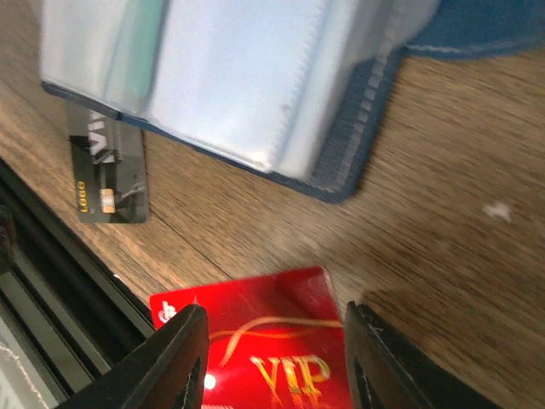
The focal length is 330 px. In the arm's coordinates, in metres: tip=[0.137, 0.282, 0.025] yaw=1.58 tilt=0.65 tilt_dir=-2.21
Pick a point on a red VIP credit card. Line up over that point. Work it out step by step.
Red VIP credit card: at (277, 351)
Spot straight below the gripper: (297, 309)
Offset right in the picture ≈ -0.007 m
Offset up in the picture ≈ -0.017 m
Picture right, in the arm's axes = (cos(yaw), sin(yaw)) = (cos(1.58), sin(1.58)) = (-0.009, 1.000)
Picture up, in the arm's axes = (-sin(yaw), cos(yaw)) = (-1.000, -0.009)
Move = offset right × picture right + offset up × picture up = -0.007 × (-0.009, 1.000) + (-0.017) × (-1.000, -0.009) = (0.017, -0.007) m
Target = tip + move = (0.137, 0.282) + (0.017, -0.007) = (0.154, 0.275) m
Distance to move = √(0.017² + (-0.007)²) = 0.018 m
Lined up already (within 0.02 m)? 0.018 < 0.02, so yes
